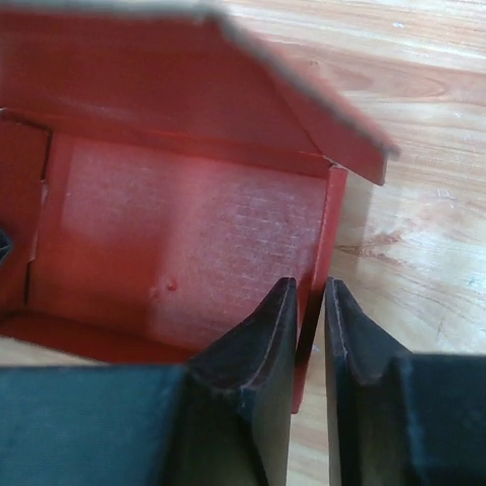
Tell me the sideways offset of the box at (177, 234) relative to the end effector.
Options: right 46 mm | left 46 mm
left 46 mm

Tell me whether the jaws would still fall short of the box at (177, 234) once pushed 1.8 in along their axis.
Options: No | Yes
No

